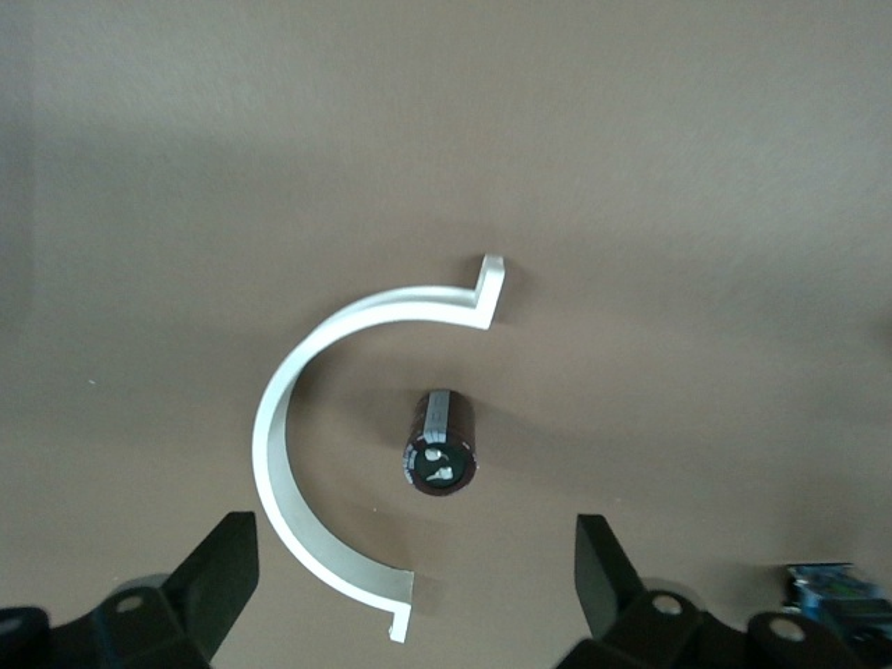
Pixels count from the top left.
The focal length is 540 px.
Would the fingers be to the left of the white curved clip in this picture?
No.
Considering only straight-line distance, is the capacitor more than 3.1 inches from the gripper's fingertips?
No.
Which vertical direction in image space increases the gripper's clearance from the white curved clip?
Up.
